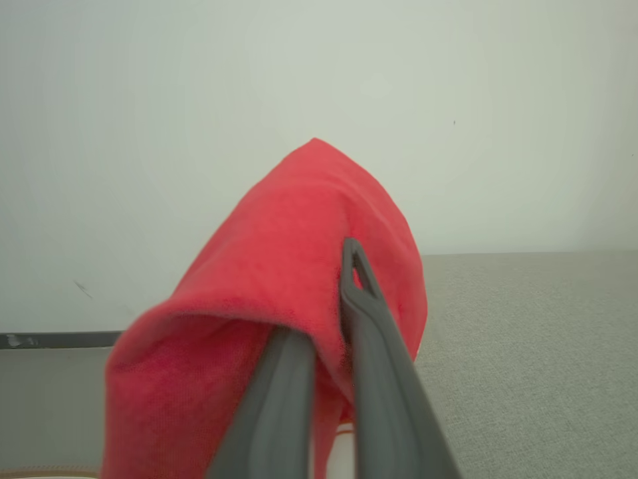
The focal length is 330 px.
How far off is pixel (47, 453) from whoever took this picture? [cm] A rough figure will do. 60 centimeters
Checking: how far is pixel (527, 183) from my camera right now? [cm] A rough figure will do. 84 centimeters
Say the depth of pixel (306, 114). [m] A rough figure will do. 0.73 meters
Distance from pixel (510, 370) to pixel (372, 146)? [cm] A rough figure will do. 55 centimeters
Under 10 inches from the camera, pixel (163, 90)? No
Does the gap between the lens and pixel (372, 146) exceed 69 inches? No
